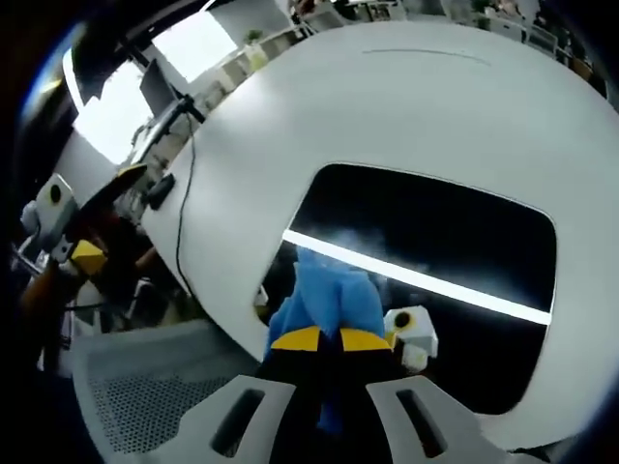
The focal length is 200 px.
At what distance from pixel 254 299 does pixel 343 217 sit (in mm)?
103

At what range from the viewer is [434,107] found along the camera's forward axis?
0.178 meters

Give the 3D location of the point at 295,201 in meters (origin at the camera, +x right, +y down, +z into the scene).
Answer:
(-0.023, -0.034, 0.193)

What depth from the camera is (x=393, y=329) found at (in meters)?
0.112

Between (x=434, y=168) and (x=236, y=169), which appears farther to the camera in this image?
(x=236, y=169)

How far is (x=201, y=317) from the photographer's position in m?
0.187

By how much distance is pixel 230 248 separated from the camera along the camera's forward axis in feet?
0.671

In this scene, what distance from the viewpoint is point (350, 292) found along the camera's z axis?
0.111m

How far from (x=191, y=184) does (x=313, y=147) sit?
0.835 feet

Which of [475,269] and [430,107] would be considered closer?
[475,269]

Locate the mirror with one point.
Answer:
(436,251)

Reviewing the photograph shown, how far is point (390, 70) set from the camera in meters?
0.244

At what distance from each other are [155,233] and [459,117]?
1.793ft

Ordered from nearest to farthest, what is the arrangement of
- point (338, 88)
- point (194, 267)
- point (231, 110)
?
point (194, 267) < point (338, 88) < point (231, 110)

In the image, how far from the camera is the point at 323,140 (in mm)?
216

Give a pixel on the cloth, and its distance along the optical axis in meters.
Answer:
(329, 294), 0.111 meters

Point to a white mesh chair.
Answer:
(145, 387)

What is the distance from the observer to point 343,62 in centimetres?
31.6

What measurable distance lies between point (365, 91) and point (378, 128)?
3.96 inches

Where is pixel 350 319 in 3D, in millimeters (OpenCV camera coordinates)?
(17, 46, 106)
